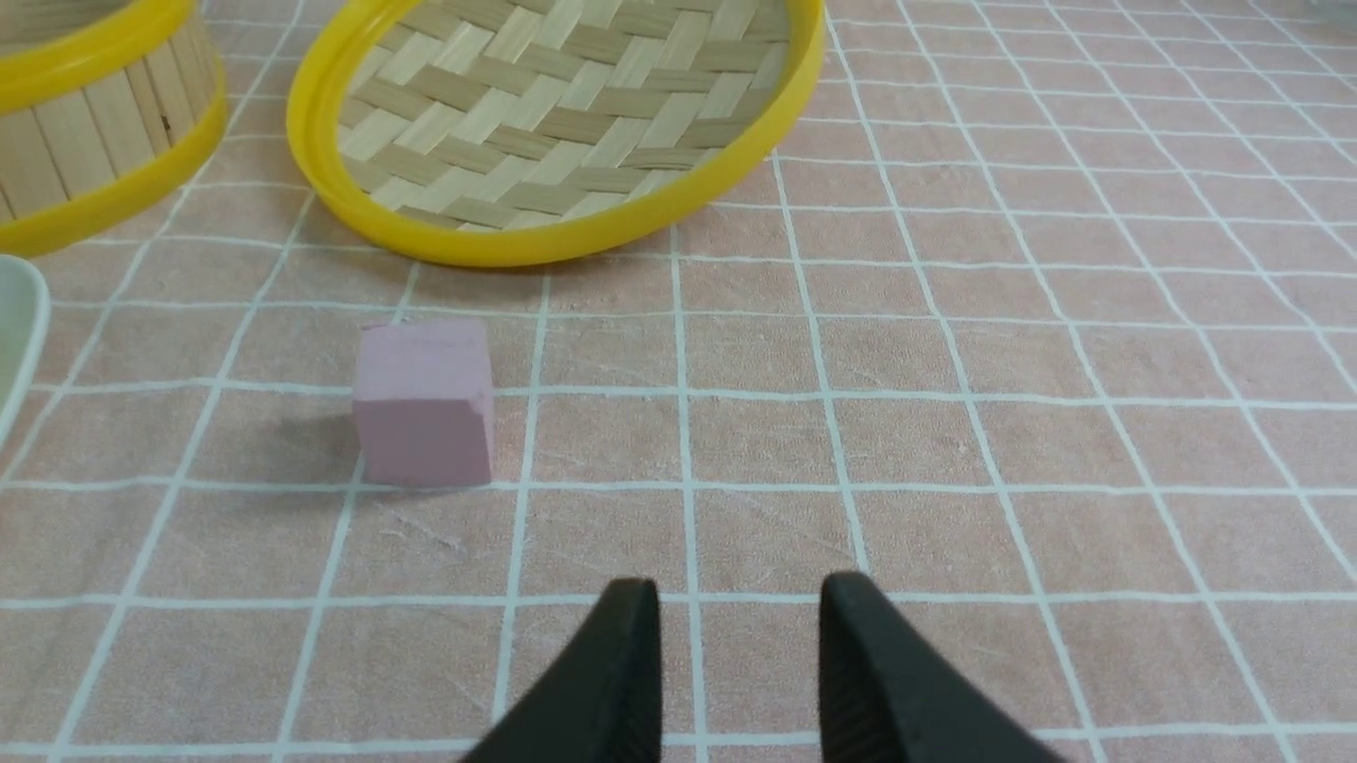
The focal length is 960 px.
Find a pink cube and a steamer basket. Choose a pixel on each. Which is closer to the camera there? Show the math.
Pink cube: pixel (421, 385), depth ≈ 25.8 cm
Steamer basket: pixel (515, 128), depth ≈ 40.5 cm
Comparison: 25.8 < 40.5
Answer: pink cube
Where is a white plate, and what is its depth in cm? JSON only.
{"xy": [25, 303], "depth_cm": 28.8}
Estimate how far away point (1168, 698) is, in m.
0.24
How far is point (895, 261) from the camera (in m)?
0.38
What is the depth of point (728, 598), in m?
0.26
